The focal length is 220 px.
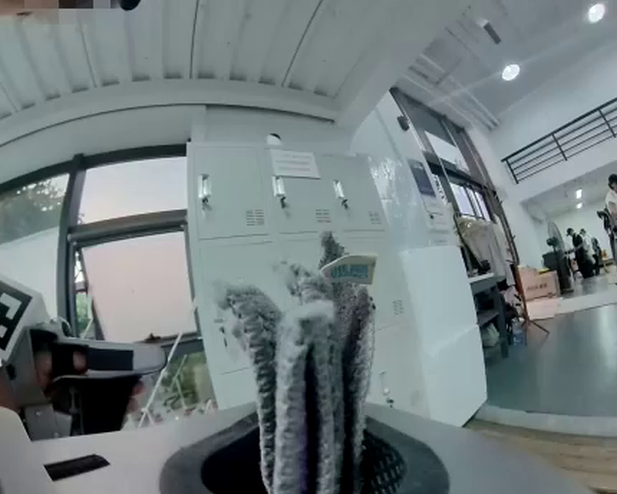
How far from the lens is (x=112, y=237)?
3.924 feet

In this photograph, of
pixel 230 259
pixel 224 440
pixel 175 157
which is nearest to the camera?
pixel 224 440

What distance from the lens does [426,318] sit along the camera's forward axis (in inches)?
37.27

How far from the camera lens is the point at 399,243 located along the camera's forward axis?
111.7cm

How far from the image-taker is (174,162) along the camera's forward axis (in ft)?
5.154

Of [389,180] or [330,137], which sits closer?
[389,180]

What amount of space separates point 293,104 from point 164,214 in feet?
4.403

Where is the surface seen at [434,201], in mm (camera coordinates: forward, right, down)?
(2227, 1360, -534)

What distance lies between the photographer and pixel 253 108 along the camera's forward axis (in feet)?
5.548

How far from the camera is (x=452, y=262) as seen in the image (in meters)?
1.121

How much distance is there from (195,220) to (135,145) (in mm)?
1470

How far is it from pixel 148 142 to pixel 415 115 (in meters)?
4.189

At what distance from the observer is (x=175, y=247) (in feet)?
4.393

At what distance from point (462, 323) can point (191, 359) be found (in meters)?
1.578

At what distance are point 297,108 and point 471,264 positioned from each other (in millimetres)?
2313

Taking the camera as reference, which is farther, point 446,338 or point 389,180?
point 389,180

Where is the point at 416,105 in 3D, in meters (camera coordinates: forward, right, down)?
(3.991, 2.177, -2.983)

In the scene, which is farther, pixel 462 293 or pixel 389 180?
pixel 389 180

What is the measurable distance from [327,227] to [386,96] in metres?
2.918

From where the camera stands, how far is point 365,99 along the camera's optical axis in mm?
1728

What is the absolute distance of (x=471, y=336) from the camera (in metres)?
0.987

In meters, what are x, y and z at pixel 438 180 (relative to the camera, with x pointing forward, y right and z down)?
(2.976, 1.895, -1.045)

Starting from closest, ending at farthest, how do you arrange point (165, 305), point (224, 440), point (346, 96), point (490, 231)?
point (224, 440) → point (165, 305) → point (346, 96) → point (490, 231)
